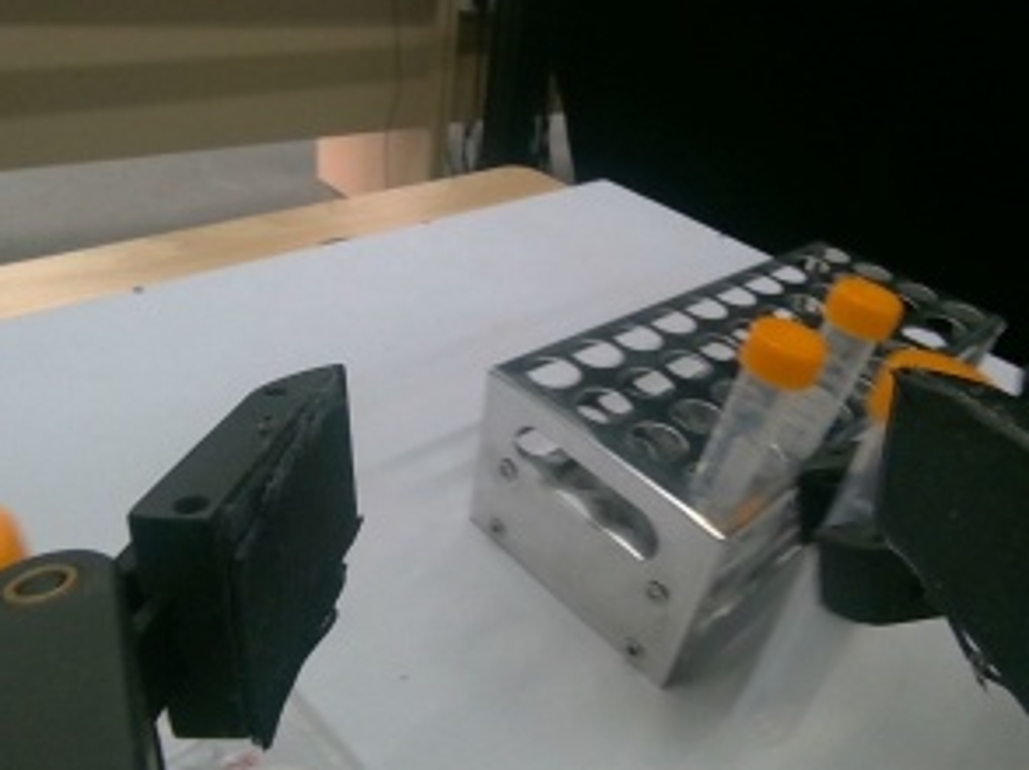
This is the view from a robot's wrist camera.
Prompt: distance from camera to the smooth orange screw cap @ (782, 351)? Give it in inches. Reply in plain English.
Response: From the look of it, the smooth orange screw cap @ (782, 351) is 7.7 inches from the camera.

Prompt: Determine the physical width of the smooth orange screw cap @ (782, 351). Give it in inches. Reply in plain English.
Response: The span of the smooth orange screw cap @ (782, 351) from edge to edge is 0.8 inches.

